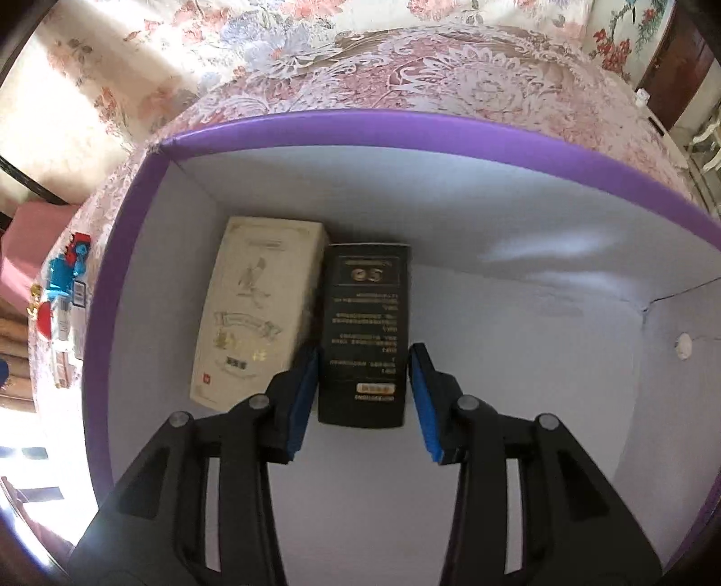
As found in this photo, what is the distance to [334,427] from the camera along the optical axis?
0.145m

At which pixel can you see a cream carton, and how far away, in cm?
[257, 310], 11.4 cm

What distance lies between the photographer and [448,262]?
146 millimetres

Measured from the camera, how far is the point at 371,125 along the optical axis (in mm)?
65

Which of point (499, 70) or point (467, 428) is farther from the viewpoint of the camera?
point (499, 70)

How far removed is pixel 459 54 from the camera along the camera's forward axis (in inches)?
8.69

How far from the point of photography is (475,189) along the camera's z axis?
0.079m

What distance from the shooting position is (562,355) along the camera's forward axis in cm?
13.4

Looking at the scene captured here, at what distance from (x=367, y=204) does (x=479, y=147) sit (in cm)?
5.1

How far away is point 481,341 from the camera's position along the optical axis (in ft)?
0.477

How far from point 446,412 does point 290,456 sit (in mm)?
47

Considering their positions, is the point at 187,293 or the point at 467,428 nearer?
the point at 467,428

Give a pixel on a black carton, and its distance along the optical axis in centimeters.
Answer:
[365, 334], 11.3 centimeters

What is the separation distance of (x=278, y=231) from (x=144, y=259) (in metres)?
0.062

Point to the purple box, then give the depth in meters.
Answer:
(406,134), 0.065 meters

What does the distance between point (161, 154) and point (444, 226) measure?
119mm

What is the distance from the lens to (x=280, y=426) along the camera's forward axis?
0.069 m

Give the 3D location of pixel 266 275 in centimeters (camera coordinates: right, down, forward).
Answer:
(-4.3, -0.2, 11.7)

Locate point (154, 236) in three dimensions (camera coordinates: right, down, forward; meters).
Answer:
(-0.085, -0.018, 0.088)
